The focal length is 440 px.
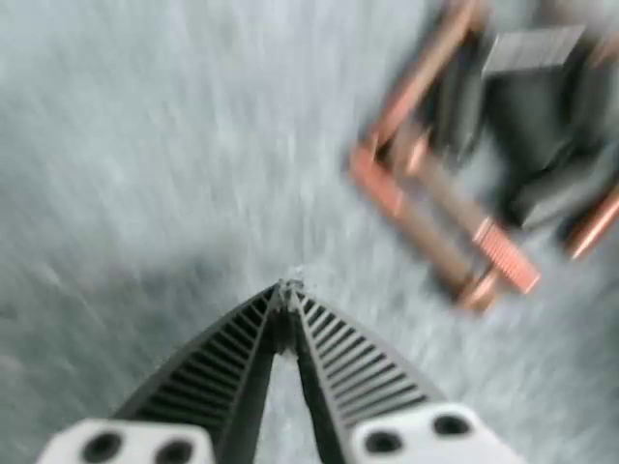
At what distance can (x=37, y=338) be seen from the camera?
0.164m

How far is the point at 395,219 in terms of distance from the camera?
6.74 inches

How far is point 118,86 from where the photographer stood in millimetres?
185

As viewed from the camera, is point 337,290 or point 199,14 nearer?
point 337,290

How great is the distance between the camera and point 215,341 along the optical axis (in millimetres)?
104

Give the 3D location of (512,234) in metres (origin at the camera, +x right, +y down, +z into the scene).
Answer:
(0.078, 0.001, 0.170)

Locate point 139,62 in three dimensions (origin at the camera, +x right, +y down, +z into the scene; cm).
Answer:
(-7.3, -7.2, 18.7)

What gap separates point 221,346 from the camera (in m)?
0.102

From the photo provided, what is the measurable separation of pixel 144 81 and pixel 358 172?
0.323 feet

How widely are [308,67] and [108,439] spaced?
15.7 centimetres

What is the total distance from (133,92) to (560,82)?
173mm

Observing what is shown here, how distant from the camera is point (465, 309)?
0.164 meters

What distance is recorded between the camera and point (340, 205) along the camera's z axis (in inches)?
6.82

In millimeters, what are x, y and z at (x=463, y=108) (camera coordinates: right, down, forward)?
(61, -48, 173)

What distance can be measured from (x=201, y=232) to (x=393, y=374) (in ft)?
0.346

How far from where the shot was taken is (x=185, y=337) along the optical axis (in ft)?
0.535

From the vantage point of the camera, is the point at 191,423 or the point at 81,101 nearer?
the point at 191,423

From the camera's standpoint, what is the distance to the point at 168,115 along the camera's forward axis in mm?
182

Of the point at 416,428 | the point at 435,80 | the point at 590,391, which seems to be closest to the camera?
the point at 416,428

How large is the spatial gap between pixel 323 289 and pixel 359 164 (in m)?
0.052

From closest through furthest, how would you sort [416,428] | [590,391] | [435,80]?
[416,428], [590,391], [435,80]
